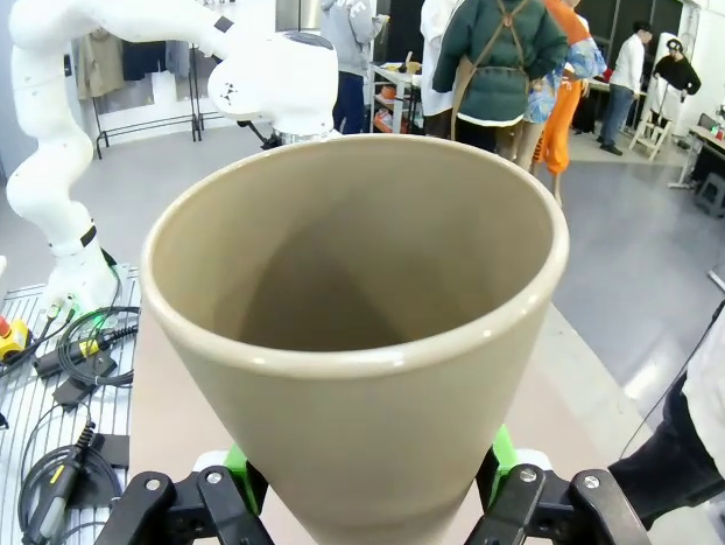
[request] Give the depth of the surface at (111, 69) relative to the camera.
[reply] About 9.5 feet
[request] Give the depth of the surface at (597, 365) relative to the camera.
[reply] About 5.6 feet
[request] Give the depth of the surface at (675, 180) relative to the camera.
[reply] About 12.6 feet
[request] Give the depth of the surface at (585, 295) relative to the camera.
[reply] About 7.0 feet
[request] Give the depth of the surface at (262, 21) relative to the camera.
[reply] About 10.6 feet
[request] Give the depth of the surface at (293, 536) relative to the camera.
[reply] About 1.3 feet
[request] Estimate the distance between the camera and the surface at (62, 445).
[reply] About 1.9 feet
